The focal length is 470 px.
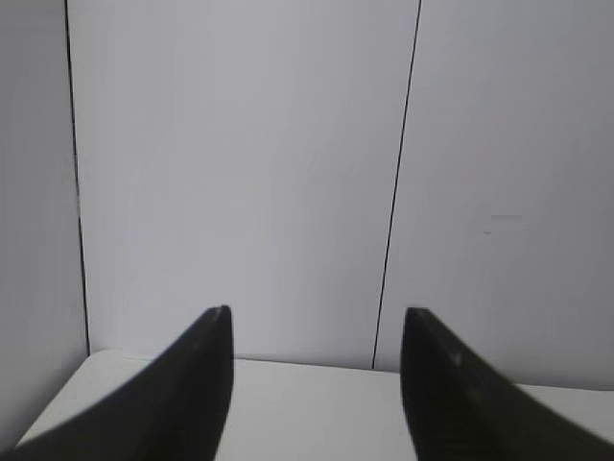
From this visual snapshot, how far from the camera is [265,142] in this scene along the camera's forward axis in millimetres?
571

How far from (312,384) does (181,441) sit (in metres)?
0.571

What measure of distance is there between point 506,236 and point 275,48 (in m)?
0.368

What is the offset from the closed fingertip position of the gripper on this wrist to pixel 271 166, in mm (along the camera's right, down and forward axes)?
(-49, -95, 459)

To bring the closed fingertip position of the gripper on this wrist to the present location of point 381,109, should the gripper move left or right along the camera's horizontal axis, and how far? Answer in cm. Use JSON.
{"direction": "right", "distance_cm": 8.3}

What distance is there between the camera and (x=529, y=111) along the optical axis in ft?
1.833

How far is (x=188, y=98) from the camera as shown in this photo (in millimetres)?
554

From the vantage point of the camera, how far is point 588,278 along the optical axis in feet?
2.031

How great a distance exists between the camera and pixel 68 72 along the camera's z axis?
54.8 cm

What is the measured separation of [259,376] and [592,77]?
547 mm

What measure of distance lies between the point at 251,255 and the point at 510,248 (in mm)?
334

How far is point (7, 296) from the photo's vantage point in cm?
49.9

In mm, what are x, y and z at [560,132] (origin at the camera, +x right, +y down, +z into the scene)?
(299, -101, 566)

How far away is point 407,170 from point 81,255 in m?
0.433

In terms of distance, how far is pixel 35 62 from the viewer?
49.6cm

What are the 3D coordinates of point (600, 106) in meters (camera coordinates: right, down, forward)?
(0.340, -0.130, 0.557)

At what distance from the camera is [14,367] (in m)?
0.524

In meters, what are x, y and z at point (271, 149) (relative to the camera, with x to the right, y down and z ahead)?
(-0.046, -0.082, 0.573)

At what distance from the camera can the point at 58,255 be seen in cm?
57.2

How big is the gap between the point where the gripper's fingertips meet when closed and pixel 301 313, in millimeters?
530

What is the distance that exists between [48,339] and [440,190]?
0.512 m

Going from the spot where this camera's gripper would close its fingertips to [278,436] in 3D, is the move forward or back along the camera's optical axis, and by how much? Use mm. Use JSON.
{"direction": "forward", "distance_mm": 409}
